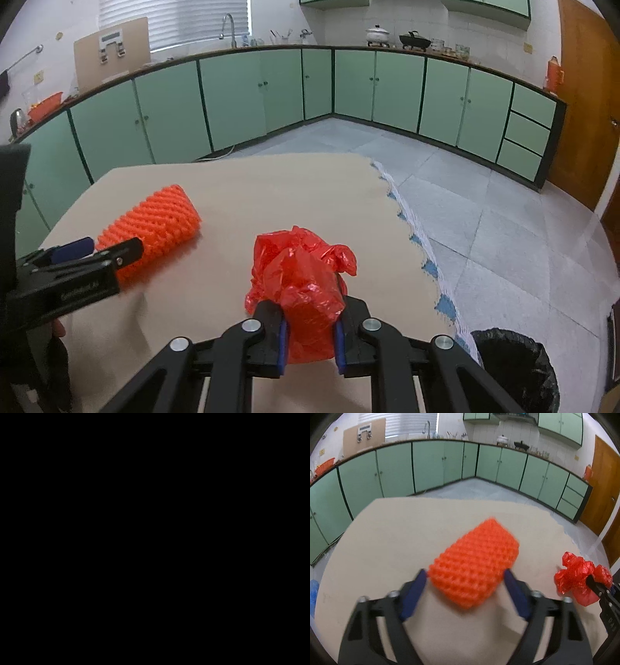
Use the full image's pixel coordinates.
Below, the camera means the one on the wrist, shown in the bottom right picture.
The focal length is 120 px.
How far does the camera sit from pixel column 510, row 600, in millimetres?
128 mm
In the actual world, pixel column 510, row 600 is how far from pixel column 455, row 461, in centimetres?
199.3 cm
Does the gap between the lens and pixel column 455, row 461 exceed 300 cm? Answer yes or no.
no
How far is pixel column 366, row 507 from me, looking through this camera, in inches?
10.6 in
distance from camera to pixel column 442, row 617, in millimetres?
110 mm
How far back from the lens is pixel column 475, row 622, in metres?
0.108 m
